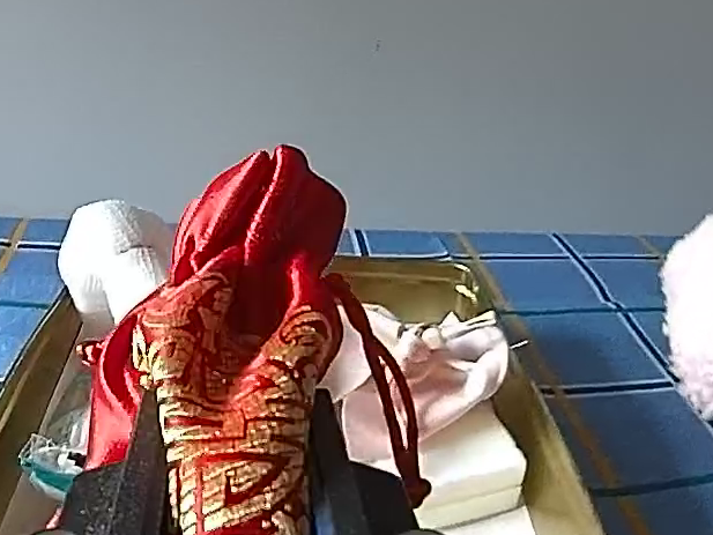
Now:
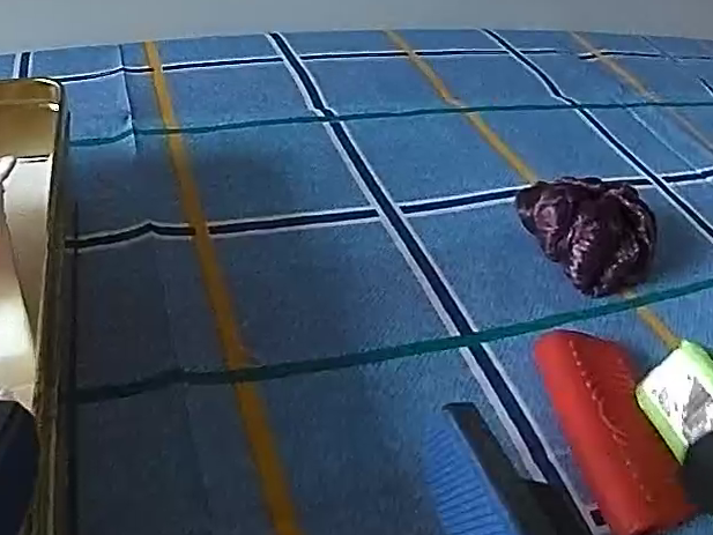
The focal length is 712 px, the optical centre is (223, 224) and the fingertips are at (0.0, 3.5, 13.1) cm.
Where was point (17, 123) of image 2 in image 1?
[439, 295]
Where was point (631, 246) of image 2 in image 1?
out of view
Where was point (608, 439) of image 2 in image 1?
out of view
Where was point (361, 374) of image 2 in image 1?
[689, 492]
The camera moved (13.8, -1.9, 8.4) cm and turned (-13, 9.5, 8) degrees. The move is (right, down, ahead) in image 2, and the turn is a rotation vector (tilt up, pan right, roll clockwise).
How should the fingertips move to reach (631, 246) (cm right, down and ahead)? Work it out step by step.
In image 1: out of view, so can't triangulate
Depth ≈ 24.7 cm
Right of the camera ≈ 16.1 cm
Down from the camera ≈ 0.9 cm
From the fingertips = (right, down, depth) − fingertips = (16.1, 0.9, 24.7) − (0.0, 3.5, 13.1) = (16.1, -2.6, 11.6) cm
Between the fingers? no
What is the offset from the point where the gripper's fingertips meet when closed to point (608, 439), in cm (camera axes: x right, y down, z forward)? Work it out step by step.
In image 1: out of view, so can't triangulate
Depth ≈ 18.3 cm
Right of the camera ≈ 11.5 cm
Down from the camera ≈ 6.4 cm
From the fingertips = (right, down, depth) − fingertips = (11.5, 6.4, 18.3) − (0.0, 3.5, 13.1) = (11.5, 2.9, 5.2) cm
Between the fingers? no
